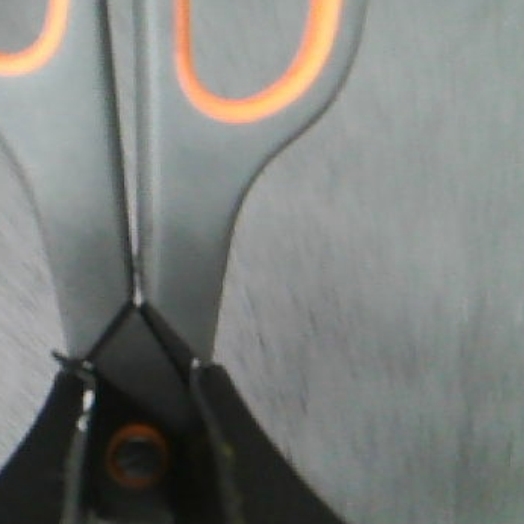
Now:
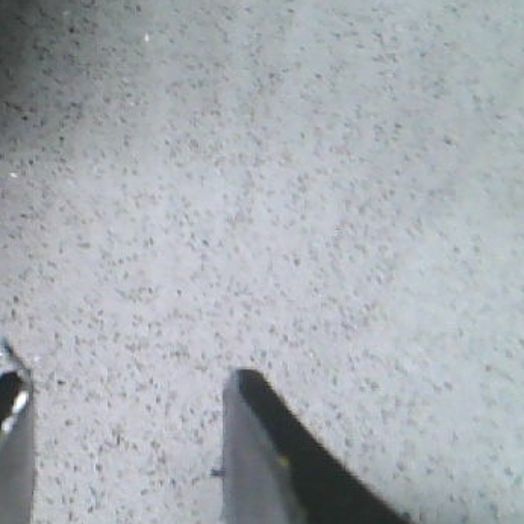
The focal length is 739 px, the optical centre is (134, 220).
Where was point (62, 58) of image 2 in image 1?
out of view
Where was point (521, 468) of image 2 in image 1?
out of view
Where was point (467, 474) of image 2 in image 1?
out of view
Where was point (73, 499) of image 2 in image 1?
out of view
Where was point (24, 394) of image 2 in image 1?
on the gripper
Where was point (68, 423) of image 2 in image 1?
out of view
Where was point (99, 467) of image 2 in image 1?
out of view
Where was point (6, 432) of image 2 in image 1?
on the gripper
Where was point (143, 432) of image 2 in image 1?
out of view
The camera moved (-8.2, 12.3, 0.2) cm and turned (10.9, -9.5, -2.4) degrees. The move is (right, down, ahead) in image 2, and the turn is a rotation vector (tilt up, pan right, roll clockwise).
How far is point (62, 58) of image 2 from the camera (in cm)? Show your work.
Match in image 1: out of view, so can't triangulate
Estimated depth ≈ 33.4 cm
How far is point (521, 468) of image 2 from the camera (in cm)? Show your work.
Match in image 1: out of view, so can't triangulate
Estimated depth ≈ 24.1 cm
